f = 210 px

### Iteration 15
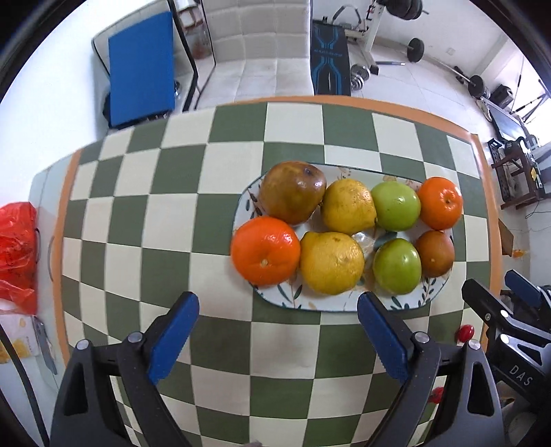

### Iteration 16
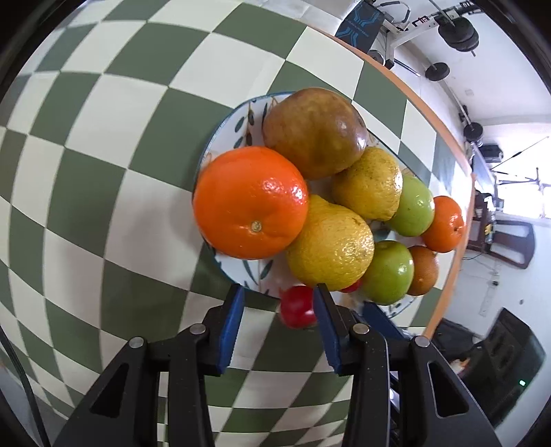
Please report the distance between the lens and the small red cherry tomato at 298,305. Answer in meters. 0.13 metres
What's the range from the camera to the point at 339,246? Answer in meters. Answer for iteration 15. 0.18 metres
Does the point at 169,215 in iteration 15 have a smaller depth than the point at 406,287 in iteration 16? nope
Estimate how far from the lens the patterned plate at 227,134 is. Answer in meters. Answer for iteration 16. 0.13 metres
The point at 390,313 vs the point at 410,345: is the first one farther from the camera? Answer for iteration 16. yep
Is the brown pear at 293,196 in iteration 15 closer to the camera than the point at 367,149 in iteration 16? nope
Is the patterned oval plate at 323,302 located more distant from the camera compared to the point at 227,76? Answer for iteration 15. nope
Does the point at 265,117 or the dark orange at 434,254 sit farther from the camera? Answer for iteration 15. the point at 265,117
